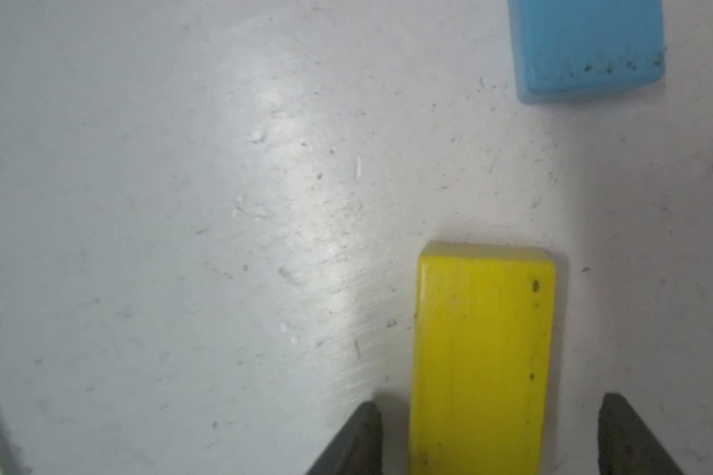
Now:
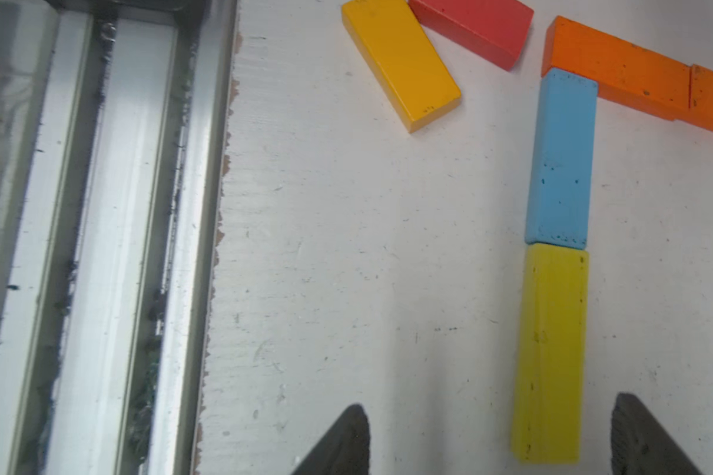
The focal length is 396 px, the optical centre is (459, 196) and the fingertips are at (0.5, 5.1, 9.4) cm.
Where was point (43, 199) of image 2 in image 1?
out of view
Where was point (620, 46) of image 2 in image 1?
out of view
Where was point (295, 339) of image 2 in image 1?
[153, 411]
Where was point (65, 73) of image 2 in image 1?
out of view
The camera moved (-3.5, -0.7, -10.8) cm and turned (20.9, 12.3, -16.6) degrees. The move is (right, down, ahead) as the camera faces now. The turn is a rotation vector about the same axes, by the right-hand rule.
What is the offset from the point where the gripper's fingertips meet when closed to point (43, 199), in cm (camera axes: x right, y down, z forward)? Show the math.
Same point in image 1: out of view, so can't triangulate
Depth: about 14.8 cm
Right of the camera: about -15.7 cm
Down from the camera: about 0.1 cm
From the fingertips = (right, down, depth) - fingertips = (-15.7, 0.1, 14.8) - (0.5, 5.1, 9.4) = (-16.2, -5.0, 5.4) cm
Between the fingers? no
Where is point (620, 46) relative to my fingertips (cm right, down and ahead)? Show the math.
Same point in image 1: out of view, so can't triangulate
Depth: about 22.8 cm
Right of the camera: about 9.3 cm
Down from the camera: about -8.1 cm
From the fingertips = (right, down, depth) - fingertips = (9.3, -8.1, 22.8) - (0.5, 5.1, 9.4) = (8.8, -13.2, 13.4) cm
Between the fingers? no
